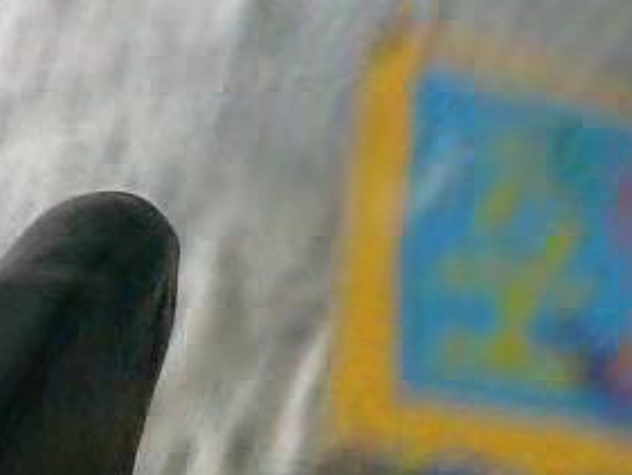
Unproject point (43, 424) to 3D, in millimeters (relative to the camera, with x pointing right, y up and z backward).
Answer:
(-20, -14, -70)

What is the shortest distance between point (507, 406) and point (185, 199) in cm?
10.4

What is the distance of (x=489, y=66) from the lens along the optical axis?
1.061 ft

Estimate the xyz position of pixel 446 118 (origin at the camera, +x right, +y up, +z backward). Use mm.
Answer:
(43, 39, -296)

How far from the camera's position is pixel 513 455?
218 millimetres

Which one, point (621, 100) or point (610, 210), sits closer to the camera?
point (610, 210)

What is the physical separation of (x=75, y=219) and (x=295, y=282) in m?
0.154

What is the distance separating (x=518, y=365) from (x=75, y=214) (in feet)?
0.535

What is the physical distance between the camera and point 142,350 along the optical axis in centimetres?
9.4

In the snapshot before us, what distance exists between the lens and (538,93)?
31.9cm

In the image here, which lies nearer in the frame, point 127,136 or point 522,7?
point 127,136

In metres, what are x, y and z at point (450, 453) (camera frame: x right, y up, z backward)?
(0.032, -0.050, -0.216)

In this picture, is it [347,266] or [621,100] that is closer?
[347,266]

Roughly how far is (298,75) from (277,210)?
6.3cm

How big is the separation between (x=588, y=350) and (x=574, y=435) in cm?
2.8

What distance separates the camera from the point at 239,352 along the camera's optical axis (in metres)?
0.230

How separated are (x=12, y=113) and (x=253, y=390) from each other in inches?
4.32

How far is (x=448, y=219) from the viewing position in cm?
26.5

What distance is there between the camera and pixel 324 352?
23.5 cm

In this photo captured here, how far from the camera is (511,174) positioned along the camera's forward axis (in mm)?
285

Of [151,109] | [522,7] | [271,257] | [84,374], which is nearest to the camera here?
[84,374]

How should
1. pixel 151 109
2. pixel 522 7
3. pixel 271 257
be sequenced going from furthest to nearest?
pixel 522 7, pixel 151 109, pixel 271 257

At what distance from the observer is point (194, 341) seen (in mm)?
230
